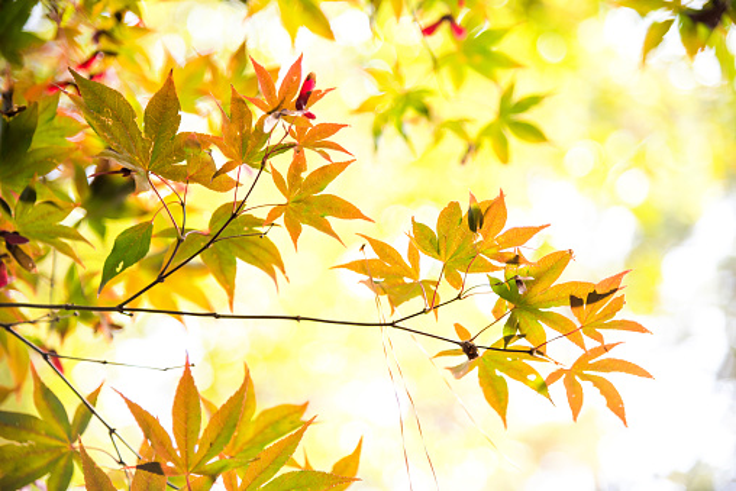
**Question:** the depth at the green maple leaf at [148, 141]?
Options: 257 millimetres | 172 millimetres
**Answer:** 257 millimetres

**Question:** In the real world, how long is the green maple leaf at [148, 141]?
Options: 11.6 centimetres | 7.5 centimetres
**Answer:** 7.5 centimetres

